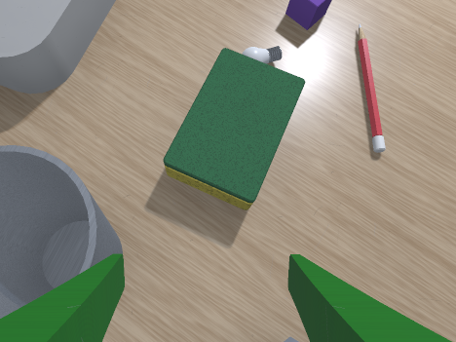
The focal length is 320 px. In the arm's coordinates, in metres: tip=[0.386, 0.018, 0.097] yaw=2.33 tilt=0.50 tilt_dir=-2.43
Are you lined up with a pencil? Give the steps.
Pencil: pixel (370, 94)
Going straight down, the gripper lands at: (202, 275)
Gap right in the image ≈ 0.143 m
Gap up in the image ≈ 0.149 m
Image right, in the arm's axes = (cos(yaw), sin(yaw)) = (cos(2.33), sin(2.33)) = (-0.688, 0.725)
Image up, in the arm's axes = (-sin(yaw), cos(yaw)) = (-0.725, -0.688)
Move = gap right × image right + gap up × image up = 0.143 × (-0.688, 0.725) + 0.149 × (-0.725, -0.688) = (-0.206, 0.001) m
Goal = tip + move = (0.386, 0.018) + (-0.206, 0.001) = (0.180, 0.019) m
Length of the move = √((-0.206)² + 0.001²) = 0.206 m
Lined up (within 0.02 m)? 0.206 ≥ 0.02, so no
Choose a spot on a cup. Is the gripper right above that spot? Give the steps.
Cup: pixel (20, 231)
Going straight down, the gripper lands at: (202, 275)
Gap right in the image ≈ -0.115 m
Gap up in the image ≈ 0.026 m
Image right, in the arm's axes = (cos(yaw), sin(yaw)) = (cos(2.33), sin(2.33)) = (-0.688, 0.725)
Image up, in the arm's axes = (-sin(yaw), cos(yaw)) = (-0.725, -0.688)
Move = gap right × image right + gap up × image up = -0.115 × (-0.688, 0.725) + 0.026 × (-0.725, -0.688) = (0.060, -0.101) m
Goal = tip + move = (0.386, 0.018) + (0.060, -0.101) = (0.446, -0.083) m
Length of the move = √(0.060² + (-0.101)²) = 0.117 m
Lined up (within 0.02 m)? 0.117 ≥ 0.02, so no
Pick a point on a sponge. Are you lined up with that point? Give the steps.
Sponge: pixel (234, 129)
Going straight down, the gripper lands at: (202, 275)
Gap right in the image ≈ 0.023 m
Gap up in the image ≈ 0.102 m
Image right, in the arm's axes = (cos(yaw), sin(yaw)) = (cos(2.33), sin(2.33)) = (-0.688, 0.725)
Image up, in the arm's axes = (-sin(yaw), cos(yaw)) = (-0.725, -0.688)
Move = gap right × image right + gap up × image up = 0.023 × (-0.688, 0.725) + 0.102 × (-0.725, -0.688) = (-0.090, -0.054) m
Goal = tip + move = (0.386, 0.018) + (-0.090, -0.054) = (0.296, -0.036) m
Length of the move = √((-0.090)² + (-0.054)²) = 0.105 m
Lined up (within 0.02 m)? 0.105 ≥ 0.02, so no
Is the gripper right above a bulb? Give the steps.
Bulb: pixel (264, 54)
Going straight down, the gripper lands at: (202, 275)
Gap right in the image ≈ 0.051 m
Gap up in the image ≈ 0.179 m
Image right, in the arm's axes = (cos(yaw), sin(yaw)) = (cos(2.33), sin(2.33)) = (-0.688, 0.725)
Image up, in the arm's axes = (-sin(yaw), cos(yaw)) = (-0.725, -0.688)
Move = gap right × image right + gap up × image up = 0.051 × (-0.688, 0.725) + 0.179 × (-0.725, -0.688) = (-0.165, -0.086) m
Goal = tip + move = (0.386, 0.018) + (-0.165, -0.086) = (0.221, -0.068) m
Length of the move = √((-0.165)² + (-0.086)²) = 0.186 m
Lined up (within 0.02 m)? 0.186 ≥ 0.02, so no
